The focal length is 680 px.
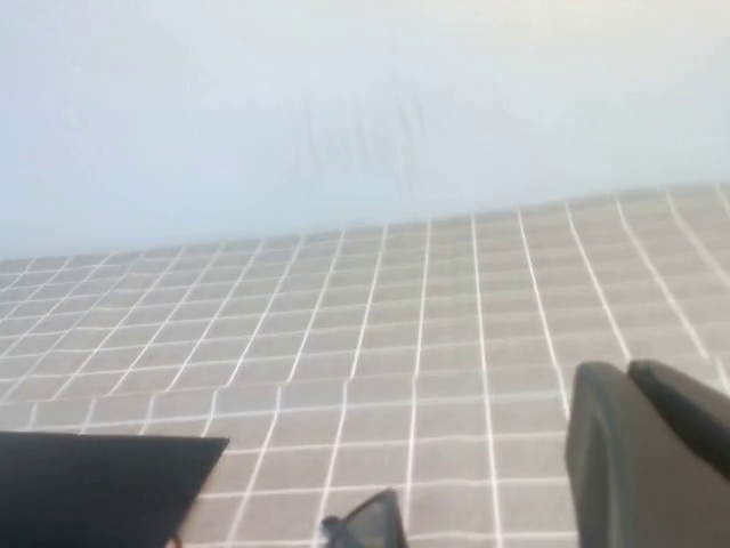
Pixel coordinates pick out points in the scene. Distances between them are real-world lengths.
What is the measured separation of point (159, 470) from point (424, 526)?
0.15 metres

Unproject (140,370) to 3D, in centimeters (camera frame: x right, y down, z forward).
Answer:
(-18.6, 7.7, 59.9)

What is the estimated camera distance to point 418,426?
469 mm

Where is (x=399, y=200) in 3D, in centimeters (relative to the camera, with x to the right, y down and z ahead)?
(5.4, -9.9, 83.5)

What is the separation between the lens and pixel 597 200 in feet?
2.70

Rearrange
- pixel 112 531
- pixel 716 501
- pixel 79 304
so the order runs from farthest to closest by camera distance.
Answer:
pixel 79 304
pixel 112 531
pixel 716 501

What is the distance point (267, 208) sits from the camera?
85.3 cm

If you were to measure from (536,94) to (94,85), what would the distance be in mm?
504

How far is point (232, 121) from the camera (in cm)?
80.5

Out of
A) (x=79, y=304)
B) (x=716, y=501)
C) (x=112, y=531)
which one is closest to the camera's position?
(x=716, y=501)

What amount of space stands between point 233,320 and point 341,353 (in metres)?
0.14

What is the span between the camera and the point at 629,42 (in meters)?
0.73

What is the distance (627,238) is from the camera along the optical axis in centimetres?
71.2

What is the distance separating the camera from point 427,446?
448mm

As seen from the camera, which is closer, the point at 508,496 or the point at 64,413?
the point at 508,496

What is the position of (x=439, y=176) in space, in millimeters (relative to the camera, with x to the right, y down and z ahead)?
(101, -126, 817)

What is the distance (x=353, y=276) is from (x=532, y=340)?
226mm

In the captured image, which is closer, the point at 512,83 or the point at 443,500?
the point at 443,500

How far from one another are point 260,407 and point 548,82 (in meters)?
0.48

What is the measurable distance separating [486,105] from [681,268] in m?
0.28

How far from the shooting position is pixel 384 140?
2.629ft

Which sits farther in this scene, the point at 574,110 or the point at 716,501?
the point at 574,110

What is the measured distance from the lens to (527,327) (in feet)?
1.88
